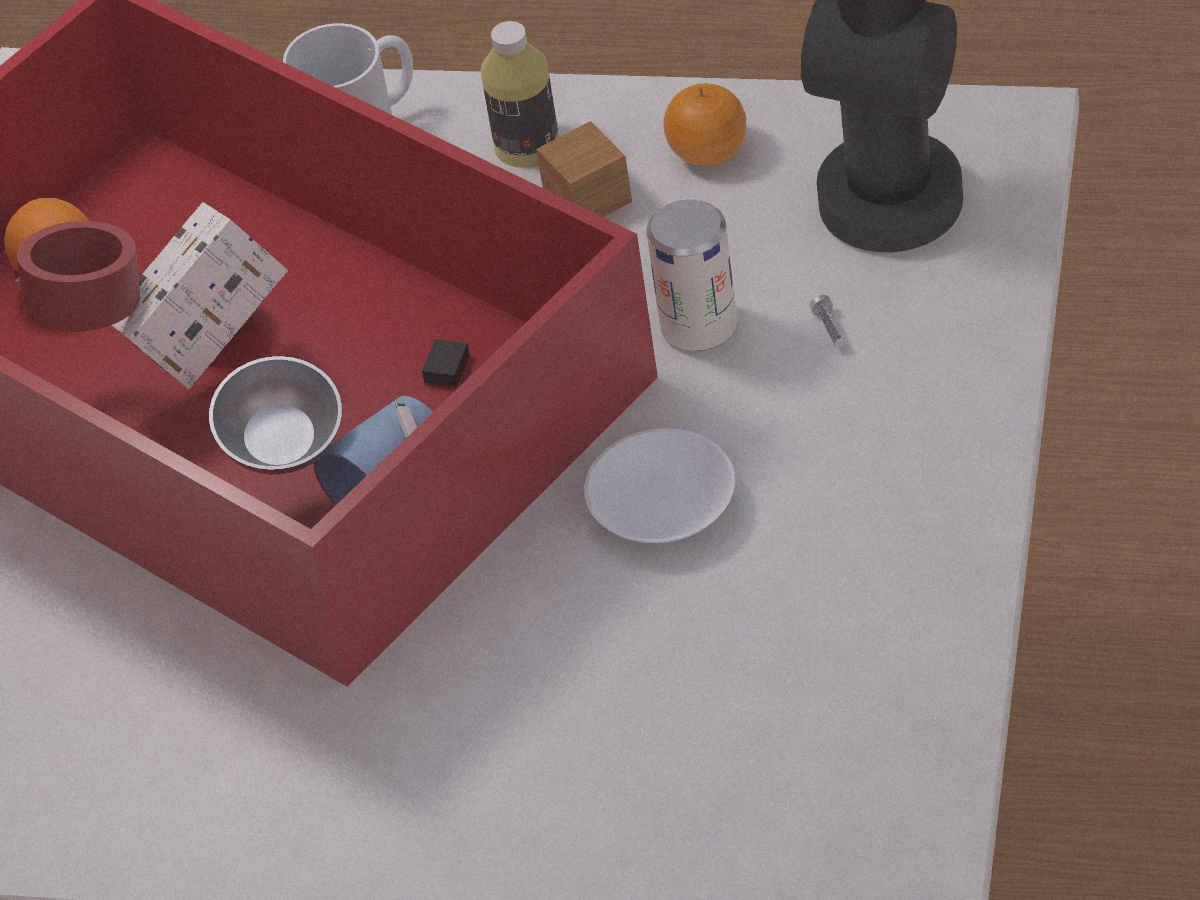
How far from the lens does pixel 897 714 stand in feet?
10.01

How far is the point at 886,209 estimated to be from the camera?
3.37 meters

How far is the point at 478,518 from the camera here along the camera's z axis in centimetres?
318.2

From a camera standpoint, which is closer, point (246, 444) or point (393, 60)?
point (246, 444)

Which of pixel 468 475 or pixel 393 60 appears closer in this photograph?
pixel 468 475

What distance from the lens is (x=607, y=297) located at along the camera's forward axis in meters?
3.20

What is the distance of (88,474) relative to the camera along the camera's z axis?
10.457ft

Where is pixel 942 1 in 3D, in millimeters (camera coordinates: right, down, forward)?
(407, -534, 4697)

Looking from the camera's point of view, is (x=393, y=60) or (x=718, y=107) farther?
(x=393, y=60)

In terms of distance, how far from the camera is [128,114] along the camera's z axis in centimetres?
356.8

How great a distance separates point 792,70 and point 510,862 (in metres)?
1.84

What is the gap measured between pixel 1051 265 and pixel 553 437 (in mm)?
466

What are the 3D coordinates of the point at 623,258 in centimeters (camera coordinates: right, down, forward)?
(1.9, -15.5, 319.3)

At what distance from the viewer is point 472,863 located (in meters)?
3.00

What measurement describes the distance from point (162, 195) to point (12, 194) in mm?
136

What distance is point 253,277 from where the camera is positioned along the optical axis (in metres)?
3.29

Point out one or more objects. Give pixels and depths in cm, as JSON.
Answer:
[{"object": "can", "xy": [692, 275], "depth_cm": 326.2}]

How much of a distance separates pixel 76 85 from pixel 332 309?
31.8cm
